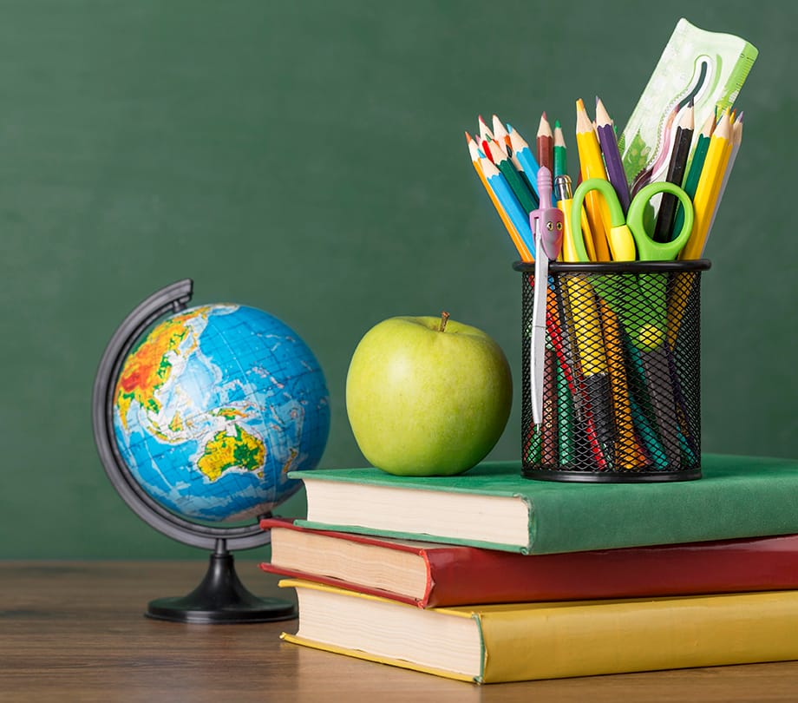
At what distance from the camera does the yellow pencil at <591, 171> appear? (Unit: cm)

89.3 centimeters

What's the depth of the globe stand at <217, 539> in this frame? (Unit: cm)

101.9 centimeters

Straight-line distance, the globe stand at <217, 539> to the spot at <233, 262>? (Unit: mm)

346 millimeters

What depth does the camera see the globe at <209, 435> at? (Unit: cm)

97.3 centimeters

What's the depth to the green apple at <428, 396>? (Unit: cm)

89.0 centimeters

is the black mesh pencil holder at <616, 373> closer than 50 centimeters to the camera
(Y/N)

N

